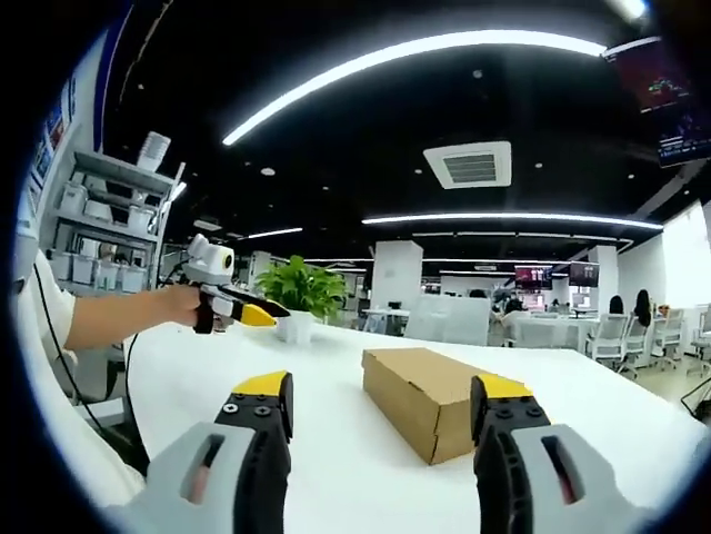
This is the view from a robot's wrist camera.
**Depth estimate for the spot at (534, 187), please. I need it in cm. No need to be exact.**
258cm

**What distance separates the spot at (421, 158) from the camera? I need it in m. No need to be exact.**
2.57m

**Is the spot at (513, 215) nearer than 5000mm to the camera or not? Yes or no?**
yes

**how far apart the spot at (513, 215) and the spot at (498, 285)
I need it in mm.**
1773mm

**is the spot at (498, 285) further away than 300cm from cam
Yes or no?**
yes

